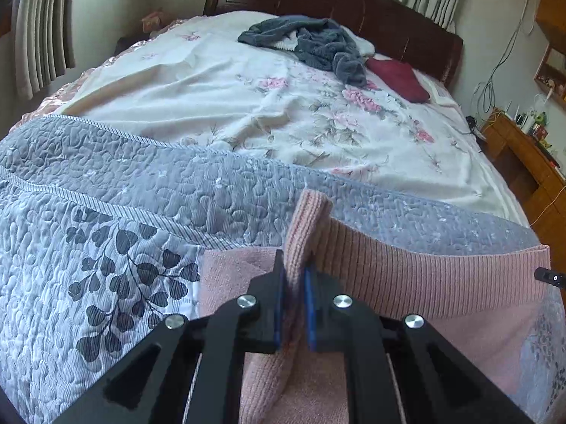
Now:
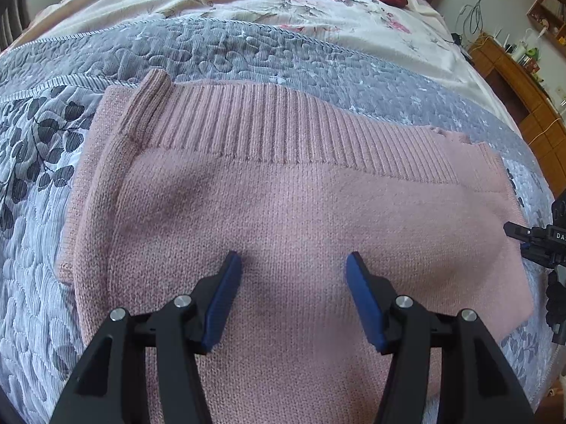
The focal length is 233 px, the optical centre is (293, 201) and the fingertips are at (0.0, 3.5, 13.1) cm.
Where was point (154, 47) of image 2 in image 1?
[235, 200]
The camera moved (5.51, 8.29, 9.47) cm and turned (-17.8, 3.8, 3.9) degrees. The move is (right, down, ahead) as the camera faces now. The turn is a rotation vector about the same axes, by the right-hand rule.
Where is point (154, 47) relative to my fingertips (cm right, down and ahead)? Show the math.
In image 1: (235, 200)
Lens distortion: too large to triangulate
Depth by eye ≈ 17.6 cm
Right of the camera ≈ -15.0 cm
Down from the camera ≈ -16.7 cm
From the fingertips = (right, down, depth) − fingertips = (-15.0, -16.7, 17.6) − (0.0, 3.5, 13.1) = (-15.0, -20.2, 4.5) cm
Between the fingers? no
